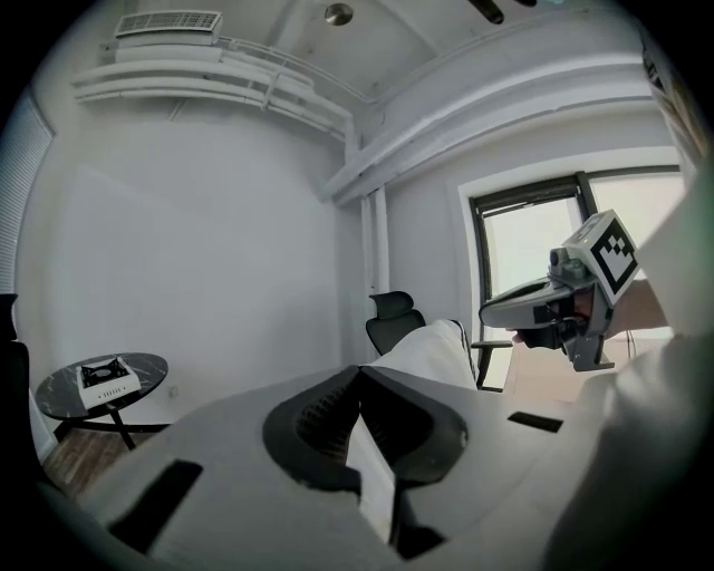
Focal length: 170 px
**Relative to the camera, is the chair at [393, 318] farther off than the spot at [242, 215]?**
Nope

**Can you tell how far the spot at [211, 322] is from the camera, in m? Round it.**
1.01 meters

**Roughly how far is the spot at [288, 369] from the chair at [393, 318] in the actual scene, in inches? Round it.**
42 inches

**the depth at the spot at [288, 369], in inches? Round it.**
53 inches

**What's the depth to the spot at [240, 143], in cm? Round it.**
111 centimeters

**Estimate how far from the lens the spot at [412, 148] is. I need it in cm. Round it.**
98 centimeters

